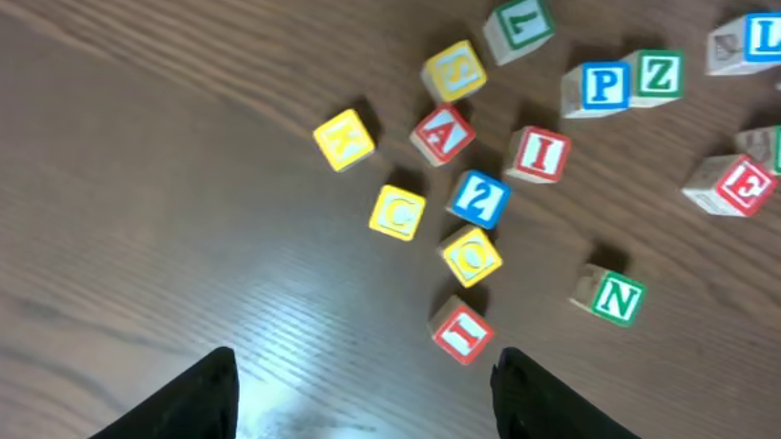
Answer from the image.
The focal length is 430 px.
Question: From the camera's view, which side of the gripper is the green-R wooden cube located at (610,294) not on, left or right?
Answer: left

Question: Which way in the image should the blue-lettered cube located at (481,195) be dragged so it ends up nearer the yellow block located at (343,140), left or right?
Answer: left

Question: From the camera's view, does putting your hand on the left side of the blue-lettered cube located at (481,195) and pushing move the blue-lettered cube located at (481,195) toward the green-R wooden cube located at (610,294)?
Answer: yes

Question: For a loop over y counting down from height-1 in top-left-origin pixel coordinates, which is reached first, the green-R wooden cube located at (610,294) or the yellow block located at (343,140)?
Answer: the green-R wooden cube

